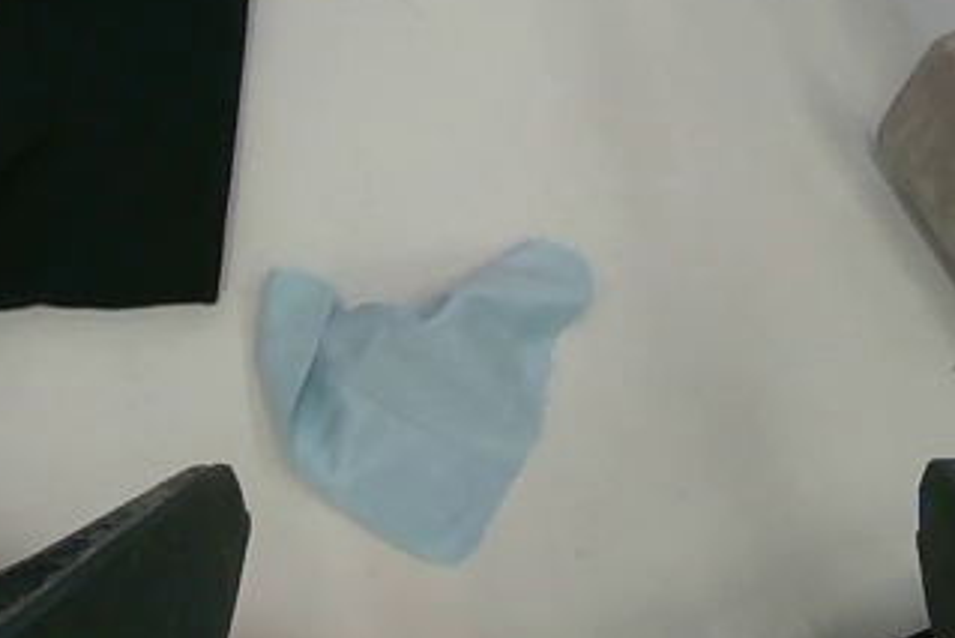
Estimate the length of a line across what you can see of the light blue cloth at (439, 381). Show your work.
Physical size: about 10.6 cm
Edges: (261, 312), (540, 420)
Size in pixels = sqrt((540 - 261)^2 + (420 - 312)^2) = 299 px
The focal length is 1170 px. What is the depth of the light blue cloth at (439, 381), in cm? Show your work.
Depth = focal length * physical size / size in pixels = 1170 * 10.6 / 299 = 41.5 cm
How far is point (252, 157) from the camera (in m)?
0.45
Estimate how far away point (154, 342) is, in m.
0.41
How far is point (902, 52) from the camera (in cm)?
50.8
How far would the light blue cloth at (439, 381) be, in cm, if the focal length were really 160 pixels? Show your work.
Depth = focal length * physical size / size in pixels = 160 * 10.6 / 299 = 5.7 cm
